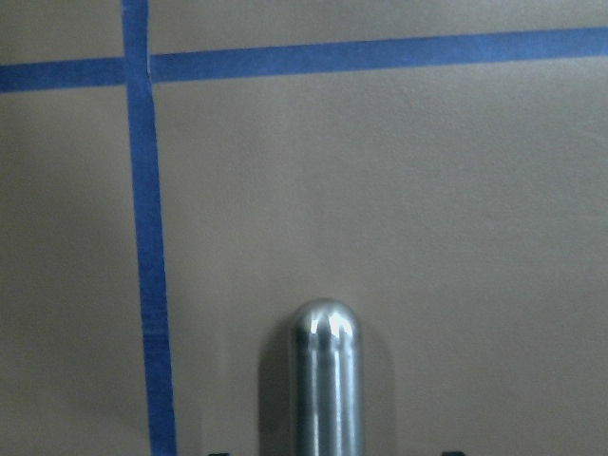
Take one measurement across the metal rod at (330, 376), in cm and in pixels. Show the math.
True size: about 2.2 cm
Edges: (293, 378), (361, 376)
Apparent size = sqrt((361 - 293)^2 + (378 - 376)^2) = 68 px
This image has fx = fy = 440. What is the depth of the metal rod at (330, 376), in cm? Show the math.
Depth = focal length * true size / apparent size = 440 * 2.2 / 68 = 14.2 cm
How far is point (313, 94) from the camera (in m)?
0.153
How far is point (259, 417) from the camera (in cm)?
15.9
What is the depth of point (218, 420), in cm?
15.9
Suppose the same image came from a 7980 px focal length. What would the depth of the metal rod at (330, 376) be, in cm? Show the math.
Depth = focal length * true size / apparent size = 7980 * 2.2 / 68 = 258.2 cm
